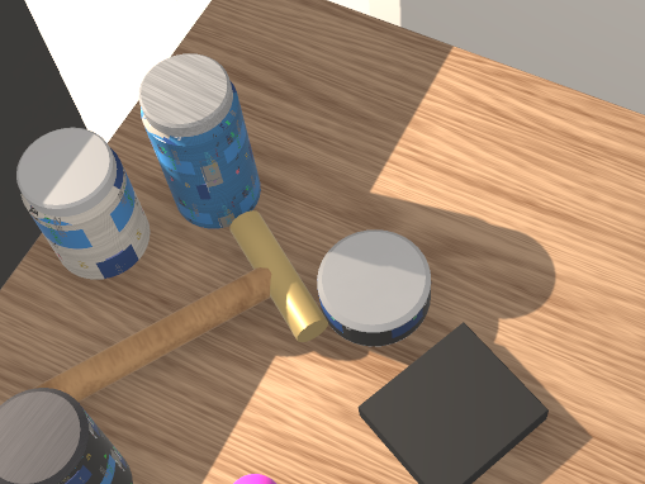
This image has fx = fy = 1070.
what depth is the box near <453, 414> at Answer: Approx. 75.7 centimeters
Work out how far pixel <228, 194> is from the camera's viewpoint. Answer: Approx. 82.4 centimeters
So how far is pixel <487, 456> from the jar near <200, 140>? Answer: Approx. 29.7 centimeters
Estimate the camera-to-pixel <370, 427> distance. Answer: Approx. 77.5 centimeters
